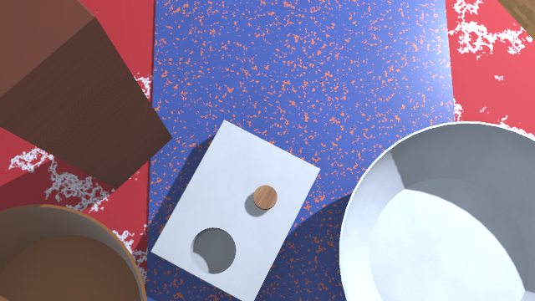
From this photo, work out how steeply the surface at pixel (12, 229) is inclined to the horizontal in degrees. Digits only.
76

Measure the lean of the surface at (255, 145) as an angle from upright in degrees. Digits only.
90

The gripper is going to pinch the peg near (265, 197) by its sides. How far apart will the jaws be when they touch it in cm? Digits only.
1.9

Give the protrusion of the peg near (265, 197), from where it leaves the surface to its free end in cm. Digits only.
0.7

